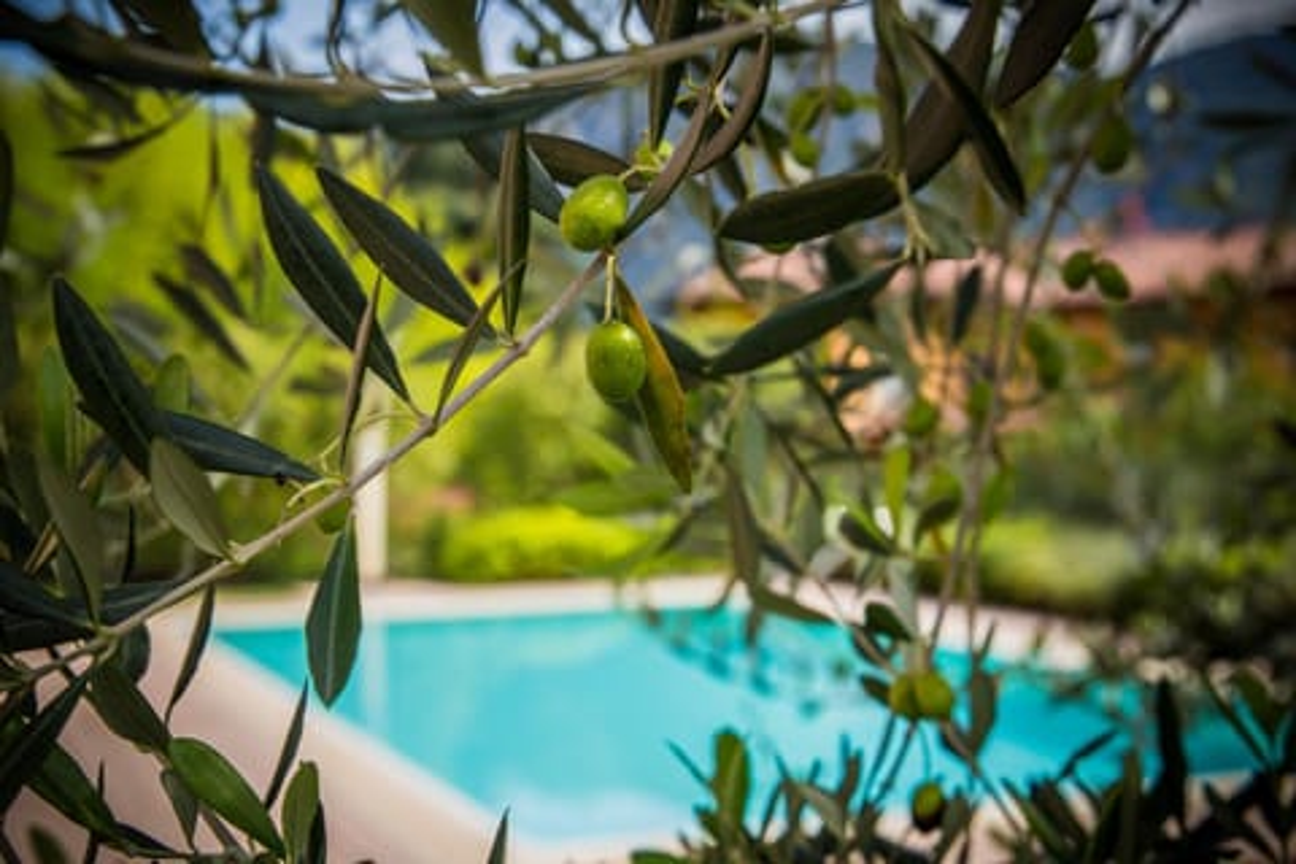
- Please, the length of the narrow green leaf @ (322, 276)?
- The actual length of the narrow green leaf @ (322, 276) is close to 0.067 metres.
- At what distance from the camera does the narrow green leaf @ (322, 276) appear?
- In this image, the depth of the narrow green leaf @ (322, 276) is roughly 0.466 metres.
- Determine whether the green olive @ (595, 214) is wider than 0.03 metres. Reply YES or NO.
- NO.
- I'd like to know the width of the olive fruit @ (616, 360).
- To fit around the olive fruit @ (616, 360), the fingers should spread 0.014 metres.
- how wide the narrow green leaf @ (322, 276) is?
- Width-wise, the narrow green leaf @ (322, 276) comes in at 0.014 metres.
